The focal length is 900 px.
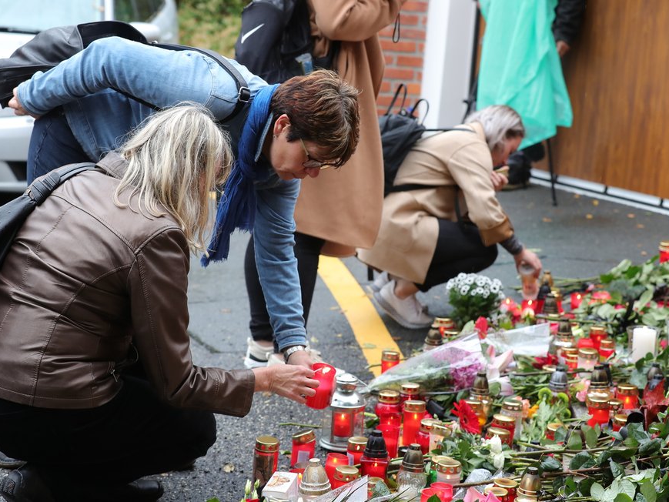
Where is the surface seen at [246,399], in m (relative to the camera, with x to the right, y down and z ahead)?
(-0.24, 0.41, 2.48)

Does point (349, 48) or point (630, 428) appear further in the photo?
point (349, 48)

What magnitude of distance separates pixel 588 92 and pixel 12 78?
18.7 feet

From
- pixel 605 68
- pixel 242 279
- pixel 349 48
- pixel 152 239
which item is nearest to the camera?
pixel 152 239

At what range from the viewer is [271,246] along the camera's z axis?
316 cm

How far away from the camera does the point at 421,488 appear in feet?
8.26

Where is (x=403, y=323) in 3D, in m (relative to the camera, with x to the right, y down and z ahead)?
(0.35, 0.37, 4.57)

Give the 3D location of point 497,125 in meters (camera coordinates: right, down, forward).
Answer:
(0.80, -0.62, 4.44)

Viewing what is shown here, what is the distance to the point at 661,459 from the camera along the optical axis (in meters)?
2.55

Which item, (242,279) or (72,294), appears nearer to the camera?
(72,294)

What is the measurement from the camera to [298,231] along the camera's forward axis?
368 centimetres

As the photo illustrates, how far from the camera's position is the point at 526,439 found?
3.00m

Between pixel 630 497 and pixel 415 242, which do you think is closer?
pixel 630 497

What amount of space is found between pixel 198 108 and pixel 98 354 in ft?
2.32

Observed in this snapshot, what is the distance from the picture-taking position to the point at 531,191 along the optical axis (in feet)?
26.3

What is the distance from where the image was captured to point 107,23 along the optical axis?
10.1 feet

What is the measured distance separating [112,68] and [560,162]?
602 cm

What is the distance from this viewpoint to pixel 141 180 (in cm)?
231

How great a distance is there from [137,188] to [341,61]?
1610 mm

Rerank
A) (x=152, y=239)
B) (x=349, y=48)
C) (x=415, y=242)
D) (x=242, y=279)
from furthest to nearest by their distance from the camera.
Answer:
(x=242, y=279)
(x=415, y=242)
(x=349, y=48)
(x=152, y=239)

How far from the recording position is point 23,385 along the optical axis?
7.37ft

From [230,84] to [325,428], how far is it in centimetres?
127

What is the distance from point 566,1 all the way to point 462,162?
365 cm
